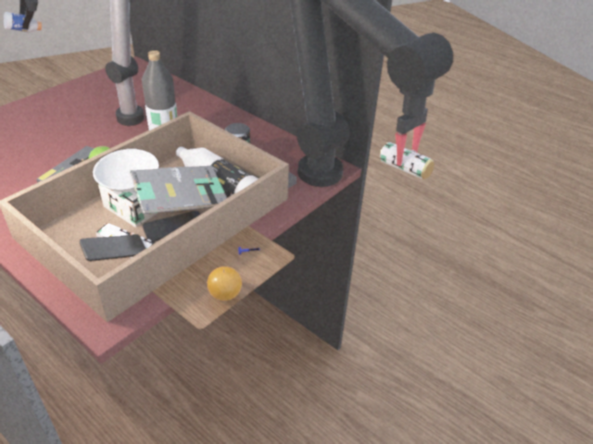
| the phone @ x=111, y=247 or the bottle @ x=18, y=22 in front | phone |
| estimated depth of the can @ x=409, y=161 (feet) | 5 |
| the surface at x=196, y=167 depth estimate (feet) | 5 |
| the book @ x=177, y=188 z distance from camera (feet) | 5 |
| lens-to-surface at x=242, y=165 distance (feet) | 5 |
